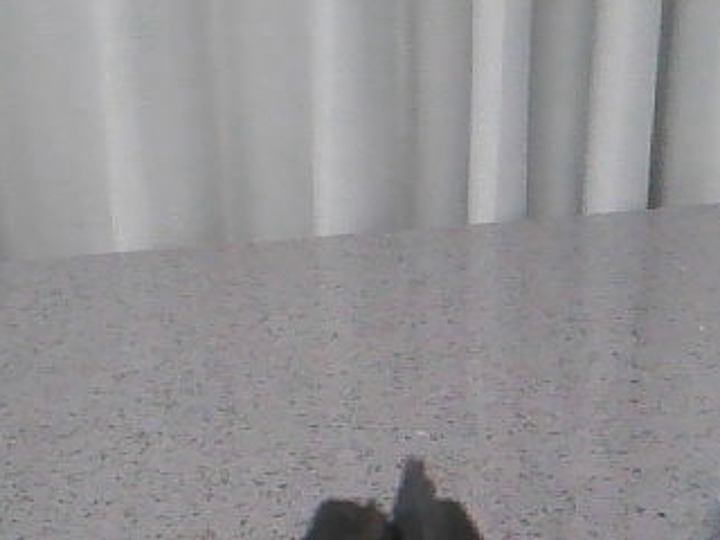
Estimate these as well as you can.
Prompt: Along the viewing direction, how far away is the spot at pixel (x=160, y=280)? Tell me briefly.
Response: Looks like 26.8 inches.

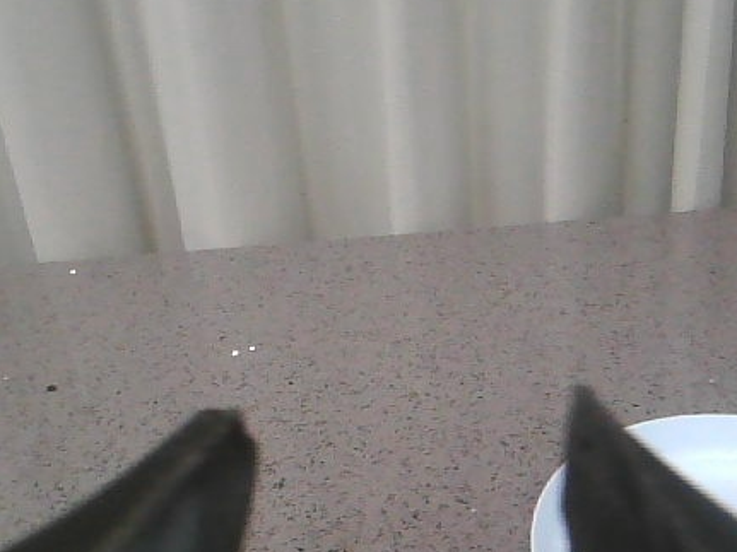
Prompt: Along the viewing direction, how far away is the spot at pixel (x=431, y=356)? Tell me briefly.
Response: Looks like 20.9 inches.

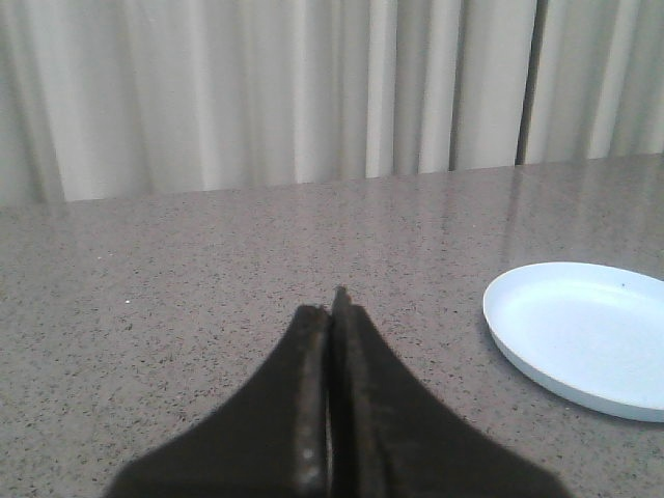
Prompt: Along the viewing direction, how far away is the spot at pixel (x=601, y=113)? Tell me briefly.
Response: Looks like 32.5 inches.

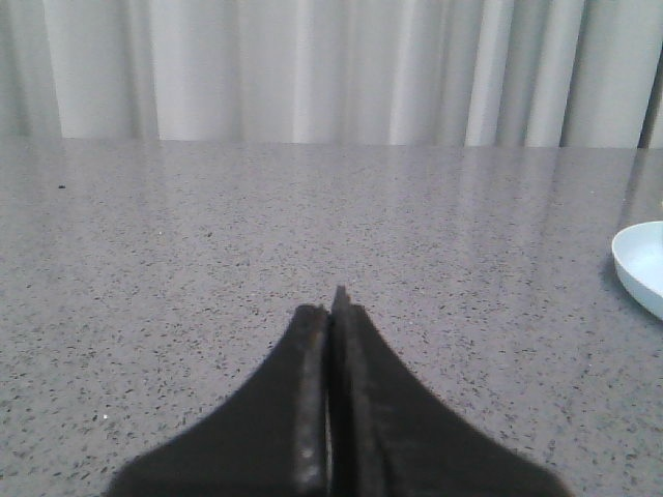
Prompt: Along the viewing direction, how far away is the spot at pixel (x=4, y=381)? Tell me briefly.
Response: Looks like 9.3 inches.

